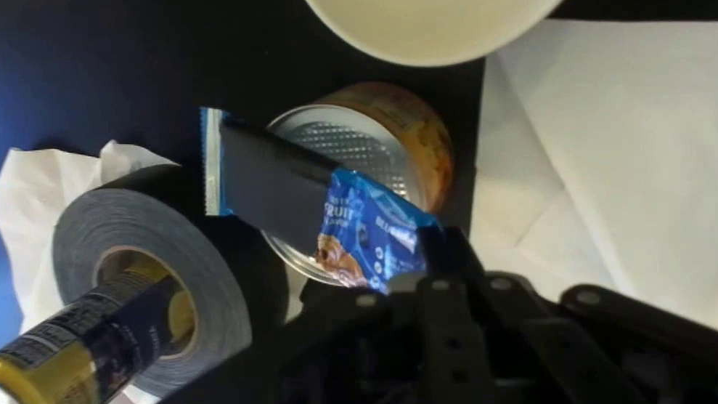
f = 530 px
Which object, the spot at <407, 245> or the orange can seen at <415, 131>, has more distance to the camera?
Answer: orange can seen at <415, 131>
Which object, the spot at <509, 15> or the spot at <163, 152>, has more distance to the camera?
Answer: spot at <163, 152>
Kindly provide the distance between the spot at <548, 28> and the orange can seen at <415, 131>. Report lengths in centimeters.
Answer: 7.4
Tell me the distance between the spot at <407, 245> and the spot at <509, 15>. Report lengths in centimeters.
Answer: 9.2
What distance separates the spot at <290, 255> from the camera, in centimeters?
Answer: 26.5
